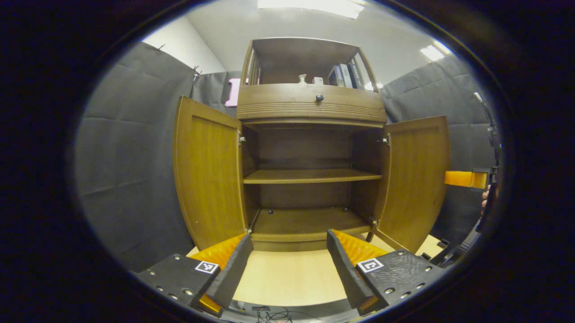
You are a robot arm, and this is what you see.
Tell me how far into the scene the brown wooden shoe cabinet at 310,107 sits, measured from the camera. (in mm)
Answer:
That's 405 mm.
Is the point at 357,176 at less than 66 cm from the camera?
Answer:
Yes.
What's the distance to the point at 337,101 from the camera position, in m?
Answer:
Somewhere near 0.401 m.
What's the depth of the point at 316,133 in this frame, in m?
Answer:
0.699 m.
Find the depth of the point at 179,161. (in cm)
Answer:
About 19.8 cm.
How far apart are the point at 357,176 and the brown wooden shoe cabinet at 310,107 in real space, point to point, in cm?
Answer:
Close to 30.2 cm.
